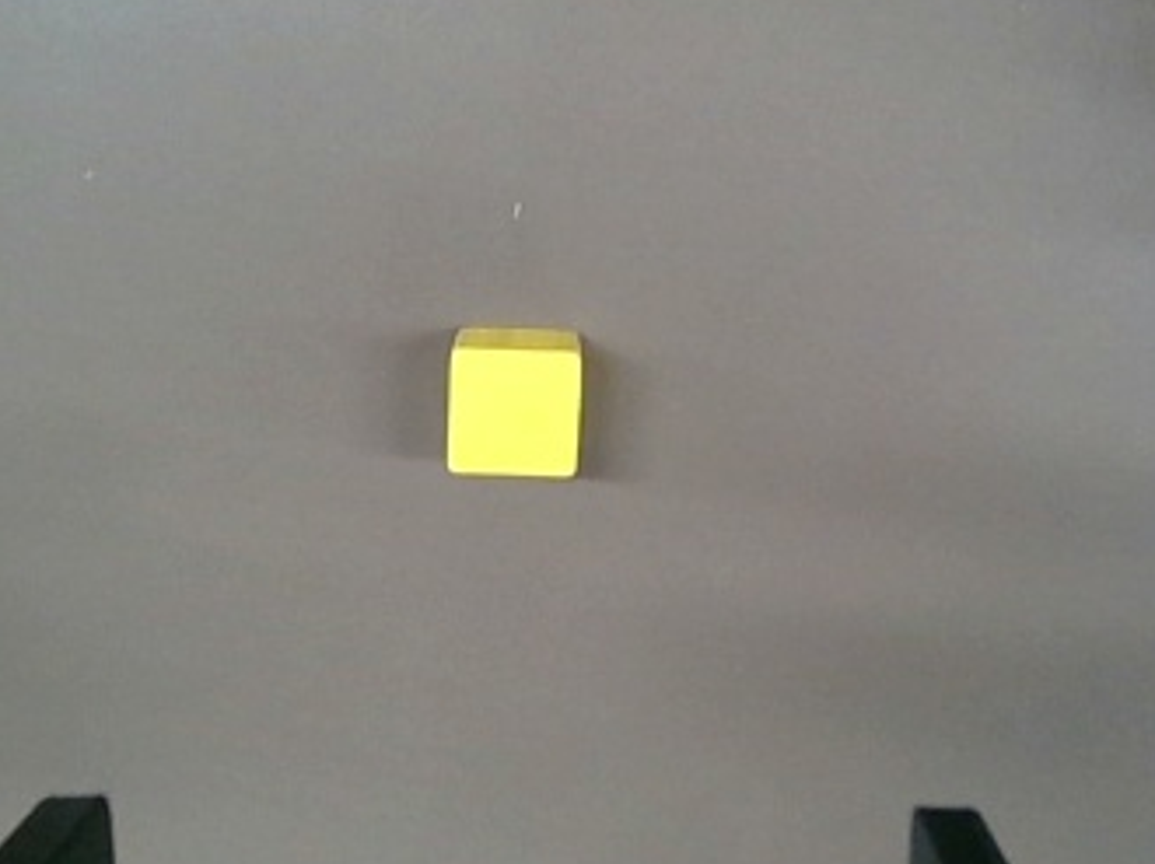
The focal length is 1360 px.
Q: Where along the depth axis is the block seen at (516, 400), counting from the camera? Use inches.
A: Its depth is about 20.3 in.
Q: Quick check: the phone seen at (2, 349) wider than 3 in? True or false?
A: I'd need a view that shows the phone, and this one doesn't.
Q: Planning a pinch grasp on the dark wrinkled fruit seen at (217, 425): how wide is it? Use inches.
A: I don't see any dark wrinkled fruit in this image.
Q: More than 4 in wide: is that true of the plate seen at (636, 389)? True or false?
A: No plate in view, so I can't say.
